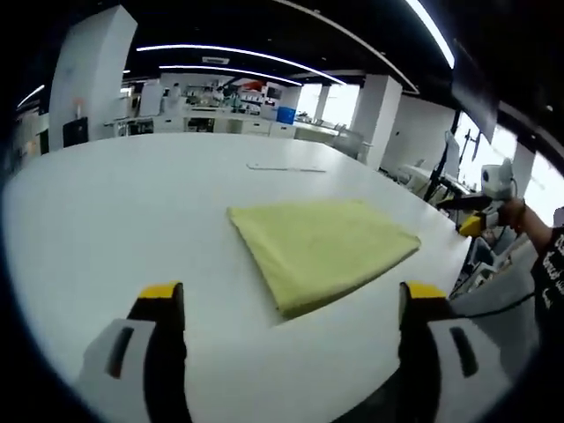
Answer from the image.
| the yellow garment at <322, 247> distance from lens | 298 mm |
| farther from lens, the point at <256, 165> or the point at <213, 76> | the point at <213, 76> |
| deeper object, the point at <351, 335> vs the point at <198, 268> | the point at <198, 268> |
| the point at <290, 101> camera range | 6511 mm |
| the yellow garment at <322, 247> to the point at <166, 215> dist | 276 mm |
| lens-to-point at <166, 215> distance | 277 mm |
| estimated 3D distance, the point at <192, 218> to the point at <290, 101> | 7495 mm |
